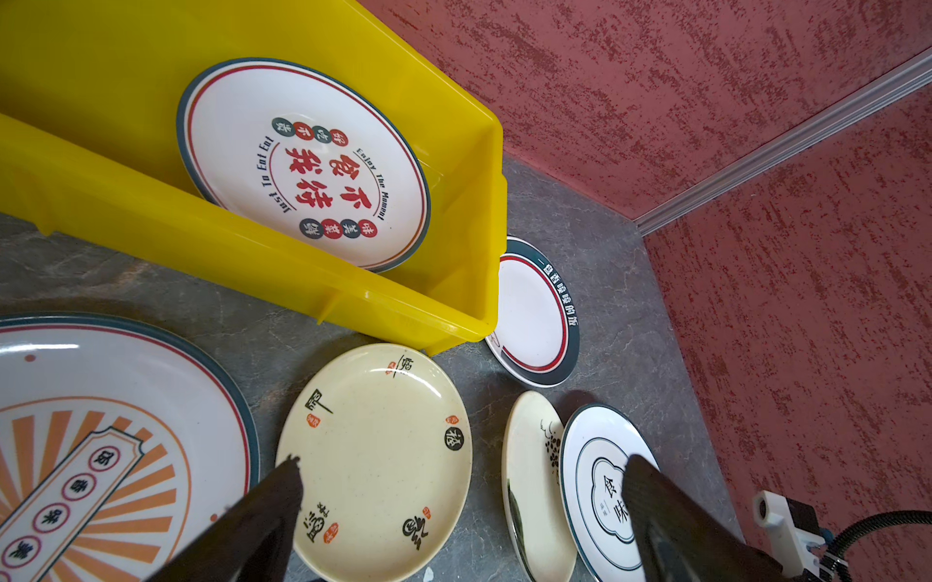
Question: To bring the top plate at x=292, y=152 to the middle of the view, should the image content be dragged left or right?
Answer: Right.

Question: Turn this picture through a full turn: is the top plate at x=292, y=152 then on the left or right of it?
Answer: Left.

